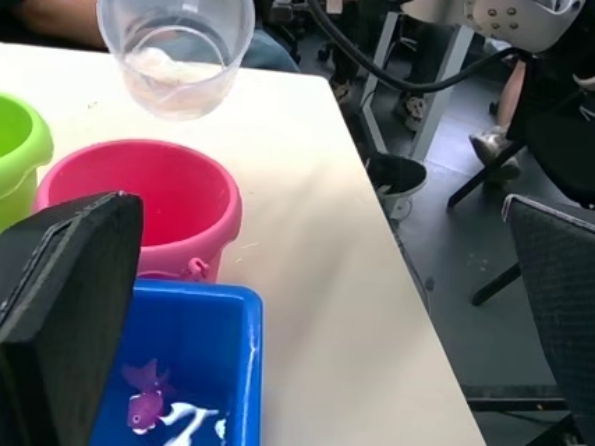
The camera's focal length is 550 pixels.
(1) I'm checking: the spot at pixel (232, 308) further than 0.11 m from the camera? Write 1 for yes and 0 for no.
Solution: 1
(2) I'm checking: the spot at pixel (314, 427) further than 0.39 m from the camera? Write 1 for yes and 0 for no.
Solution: 0
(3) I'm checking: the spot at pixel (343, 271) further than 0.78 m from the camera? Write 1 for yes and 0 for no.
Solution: 0
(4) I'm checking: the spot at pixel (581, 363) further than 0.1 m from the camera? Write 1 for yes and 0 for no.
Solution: 0
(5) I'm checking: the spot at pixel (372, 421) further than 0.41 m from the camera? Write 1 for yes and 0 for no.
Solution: 0
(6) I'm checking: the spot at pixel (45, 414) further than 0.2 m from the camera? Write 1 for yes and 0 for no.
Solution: 0
